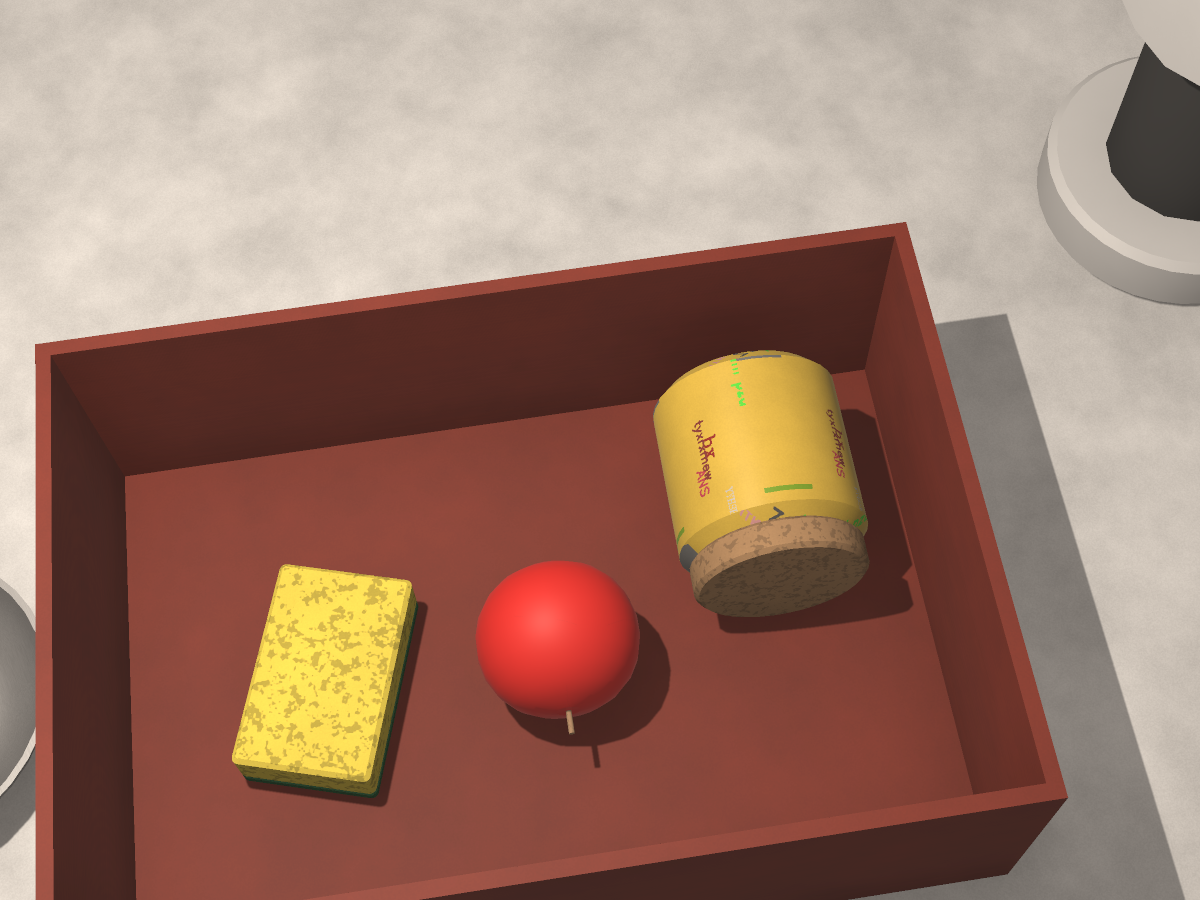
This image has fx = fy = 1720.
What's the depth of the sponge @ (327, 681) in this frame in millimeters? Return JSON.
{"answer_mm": 757}
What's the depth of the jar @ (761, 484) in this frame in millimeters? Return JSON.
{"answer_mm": 733}
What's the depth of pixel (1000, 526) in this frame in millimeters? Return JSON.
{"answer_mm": 817}
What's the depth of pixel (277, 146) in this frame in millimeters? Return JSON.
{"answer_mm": 929}
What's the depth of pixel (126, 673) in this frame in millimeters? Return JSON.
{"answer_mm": 784}
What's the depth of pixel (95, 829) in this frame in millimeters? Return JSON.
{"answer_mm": 696}
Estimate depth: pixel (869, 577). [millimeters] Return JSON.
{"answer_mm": 803}
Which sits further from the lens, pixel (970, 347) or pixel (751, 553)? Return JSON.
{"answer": "pixel (970, 347)"}
